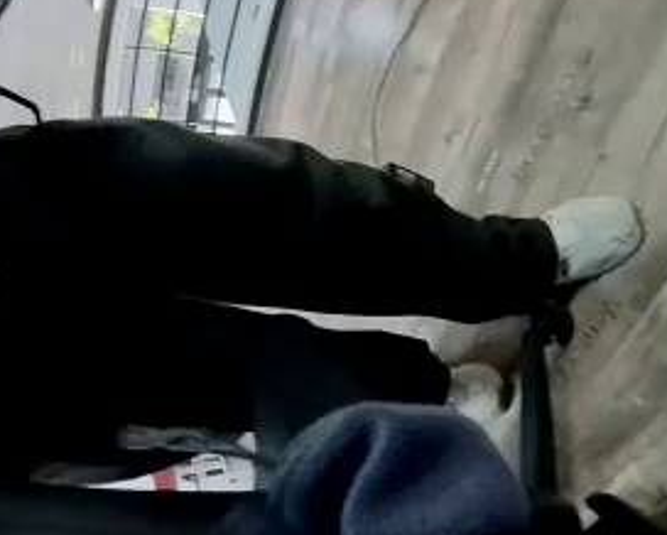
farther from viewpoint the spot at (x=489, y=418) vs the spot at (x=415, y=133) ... spot at (x=415, y=133)
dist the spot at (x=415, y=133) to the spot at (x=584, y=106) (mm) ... 451
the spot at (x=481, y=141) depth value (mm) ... 732
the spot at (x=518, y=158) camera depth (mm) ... 644
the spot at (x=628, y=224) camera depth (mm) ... 425
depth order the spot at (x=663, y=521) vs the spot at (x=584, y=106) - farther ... spot at (x=584, y=106)
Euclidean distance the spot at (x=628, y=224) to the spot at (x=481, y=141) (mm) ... 371
